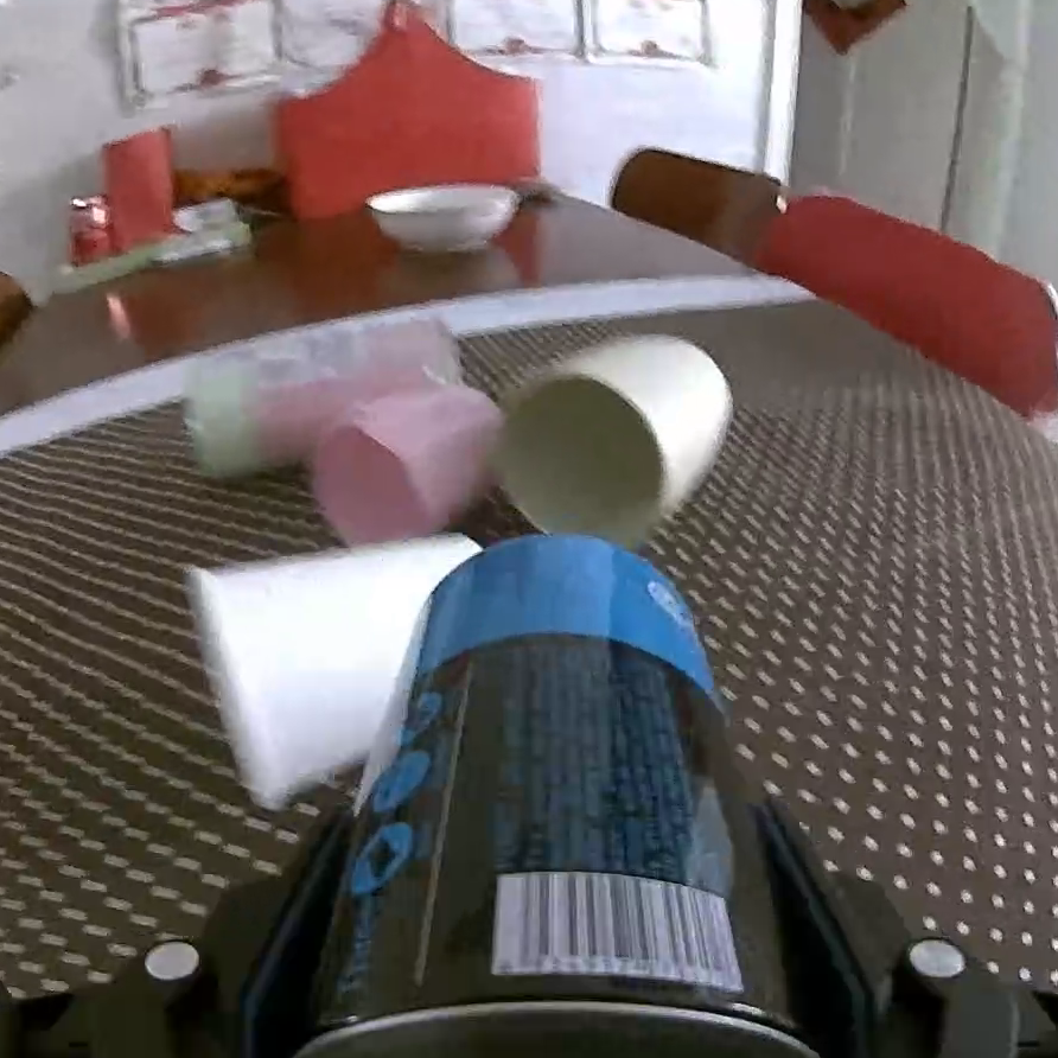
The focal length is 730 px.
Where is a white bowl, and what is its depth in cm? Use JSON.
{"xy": [454, 217], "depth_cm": 68.9}
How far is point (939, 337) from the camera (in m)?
0.603
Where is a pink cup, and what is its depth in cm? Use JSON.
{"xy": [408, 458], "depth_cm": 27.0}
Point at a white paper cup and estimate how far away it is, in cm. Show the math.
Position in the image: (612, 437)
Edge pixels: (551, 367), (680, 503)
Span in pixels = sqrt((680 - 551)^2 + (503 - 367)^2) = 187 px
Real span ≈ 7.2 cm
Distance = focal length * real span / span in pixels = 730 * 7.2 / 187 = 28.1 cm
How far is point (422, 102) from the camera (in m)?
0.879
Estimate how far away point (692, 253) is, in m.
0.733
